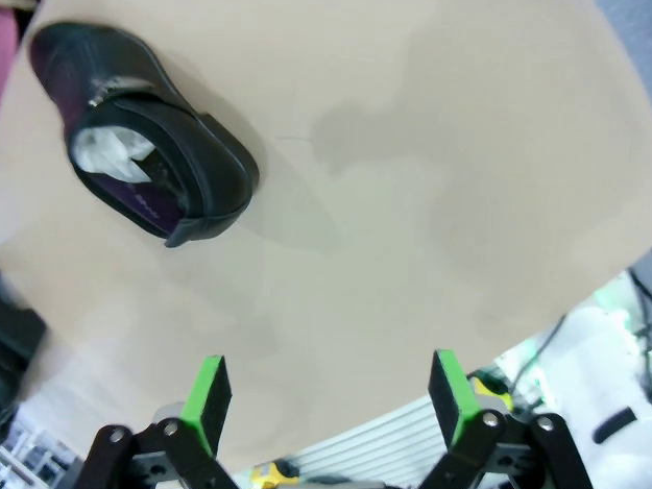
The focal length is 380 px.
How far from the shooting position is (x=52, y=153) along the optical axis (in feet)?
1.063

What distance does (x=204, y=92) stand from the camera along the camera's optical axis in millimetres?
279

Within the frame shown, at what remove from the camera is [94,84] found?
210 millimetres

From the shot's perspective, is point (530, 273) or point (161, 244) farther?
point (161, 244)

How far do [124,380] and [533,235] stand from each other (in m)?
0.547

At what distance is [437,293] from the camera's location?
1.088 feet

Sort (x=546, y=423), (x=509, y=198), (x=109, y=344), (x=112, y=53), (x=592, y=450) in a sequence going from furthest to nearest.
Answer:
1. (x=109, y=344)
2. (x=592, y=450)
3. (x=509, y=198)
4. (x=112, y=53)
5. (x=546, y=423)

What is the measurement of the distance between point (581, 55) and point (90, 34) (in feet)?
1.268

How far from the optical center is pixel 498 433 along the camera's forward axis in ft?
0.271

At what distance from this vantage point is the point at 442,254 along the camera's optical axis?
0.313m

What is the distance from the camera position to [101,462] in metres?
0.071

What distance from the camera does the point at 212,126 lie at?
0.897 ft

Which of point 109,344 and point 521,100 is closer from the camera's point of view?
point 521,100

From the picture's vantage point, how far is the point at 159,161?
9.11 inches

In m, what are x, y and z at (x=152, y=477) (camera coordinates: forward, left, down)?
(0.085, 0.049, 0.066)

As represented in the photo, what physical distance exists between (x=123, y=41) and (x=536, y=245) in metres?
0.385

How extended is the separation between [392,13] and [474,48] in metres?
0.064

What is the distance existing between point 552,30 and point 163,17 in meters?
0.305

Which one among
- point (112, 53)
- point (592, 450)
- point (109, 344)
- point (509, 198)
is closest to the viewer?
point (112, 53)

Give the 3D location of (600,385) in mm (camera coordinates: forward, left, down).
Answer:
(349, -333, 168)

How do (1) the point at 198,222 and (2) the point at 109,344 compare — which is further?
(2) the point at 109,344

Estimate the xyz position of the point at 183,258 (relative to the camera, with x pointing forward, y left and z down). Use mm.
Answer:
(356, 141, 13)

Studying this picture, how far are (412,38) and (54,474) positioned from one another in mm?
5115
